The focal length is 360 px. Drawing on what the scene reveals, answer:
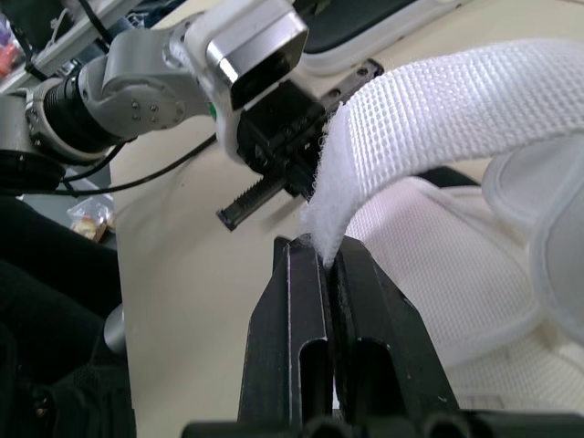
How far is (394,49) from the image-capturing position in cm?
29.3

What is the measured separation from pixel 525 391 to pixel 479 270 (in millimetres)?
42

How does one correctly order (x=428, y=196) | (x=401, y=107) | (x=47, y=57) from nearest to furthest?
(x=401, y=107)
(x=428, y=196)
(x=47, y=57)

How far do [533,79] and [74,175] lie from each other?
0.365 meters

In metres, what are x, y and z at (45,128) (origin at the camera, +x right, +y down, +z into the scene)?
(-0.189, -0.073, 0.269)

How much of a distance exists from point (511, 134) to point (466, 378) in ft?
0.308

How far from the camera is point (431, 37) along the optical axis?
0.926ft

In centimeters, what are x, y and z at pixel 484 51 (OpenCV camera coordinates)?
(3.9, -3.5, 7.1)

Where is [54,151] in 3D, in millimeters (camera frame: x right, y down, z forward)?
(-193, -58, 287)

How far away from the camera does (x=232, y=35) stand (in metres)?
0.142

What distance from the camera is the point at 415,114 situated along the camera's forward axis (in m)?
0.067

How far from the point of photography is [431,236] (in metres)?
0.151

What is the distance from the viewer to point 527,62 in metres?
0.066

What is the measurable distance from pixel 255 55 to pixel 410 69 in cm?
8.8

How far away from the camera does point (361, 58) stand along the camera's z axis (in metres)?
0.306

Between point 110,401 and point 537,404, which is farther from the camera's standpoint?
point 110,401

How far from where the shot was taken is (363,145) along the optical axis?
69mm

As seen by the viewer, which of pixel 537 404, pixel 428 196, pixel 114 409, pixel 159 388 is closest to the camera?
pixel 537 404

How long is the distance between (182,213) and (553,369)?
265 millimetres

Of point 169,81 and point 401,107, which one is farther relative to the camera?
point 169,81

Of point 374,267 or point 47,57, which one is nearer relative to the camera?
point 374,267

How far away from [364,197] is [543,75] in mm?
39

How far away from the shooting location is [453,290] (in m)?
0.133
